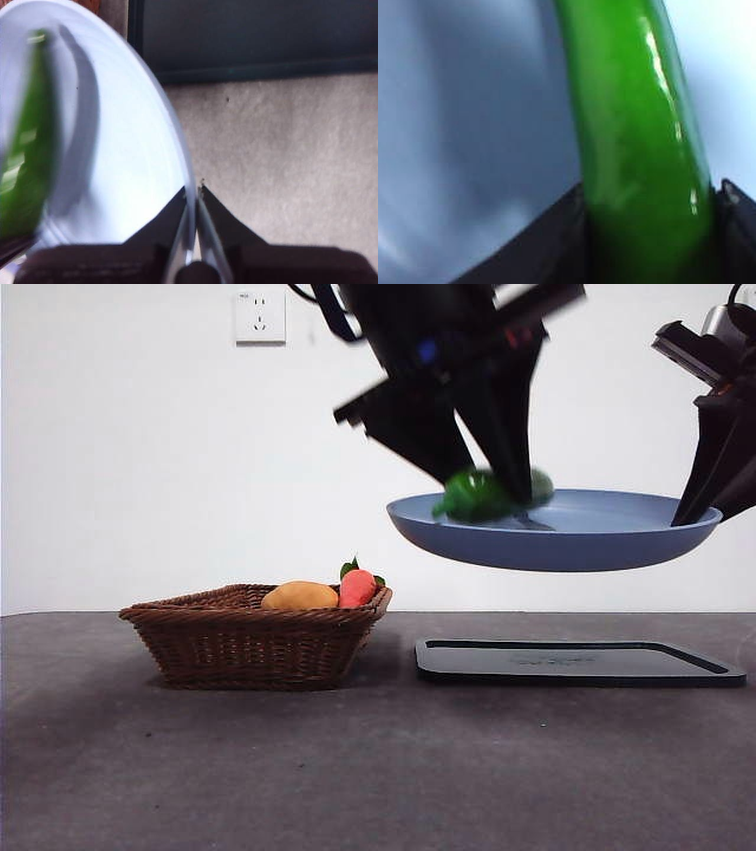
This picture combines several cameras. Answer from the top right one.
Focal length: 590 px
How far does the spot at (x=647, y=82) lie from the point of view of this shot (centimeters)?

12.7 cm

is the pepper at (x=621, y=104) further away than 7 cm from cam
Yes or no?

Yes

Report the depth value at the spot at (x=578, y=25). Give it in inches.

5.2 in

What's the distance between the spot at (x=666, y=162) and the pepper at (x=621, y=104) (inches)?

0.6 in

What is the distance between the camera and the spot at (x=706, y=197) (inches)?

5.1 in

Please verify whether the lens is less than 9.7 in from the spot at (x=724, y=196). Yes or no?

Yes

